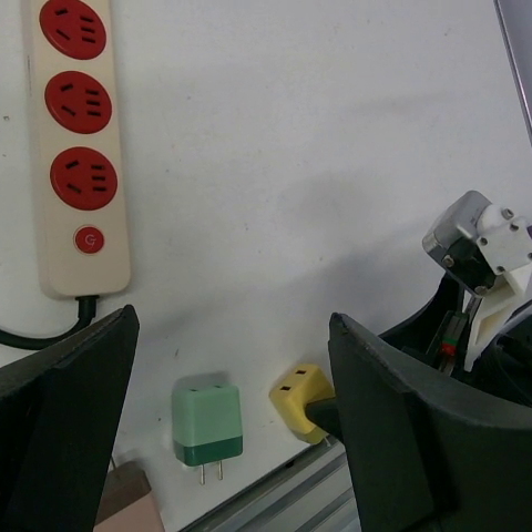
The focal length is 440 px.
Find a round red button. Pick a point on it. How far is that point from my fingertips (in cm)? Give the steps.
Where the fingertips would meet: at (231, 320), depth ≈ 14.9 cm
Round red button: at (89, 237), depth ≈ 24.2 cm
Forward = object depth - fingertip depth = 24.2 - 14.9 = 9.3 cm
Right of the fingertips ≈ -8.3 cm
Down from the fingertips ≈ -3.5 cm
Straight-line distance = sqrt(forward^2 + right^2 + down^2) = sqrt(9.3^2 + (-8.3)^2 + (-3.5)^2) = 12.9 cm
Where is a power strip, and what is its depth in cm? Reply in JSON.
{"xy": [79, 187], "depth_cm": 24.1}
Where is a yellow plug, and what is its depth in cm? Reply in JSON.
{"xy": [306, 385], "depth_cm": 31.3}
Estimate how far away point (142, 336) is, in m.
0.283
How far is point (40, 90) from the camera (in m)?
0.238
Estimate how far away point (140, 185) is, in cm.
29.2
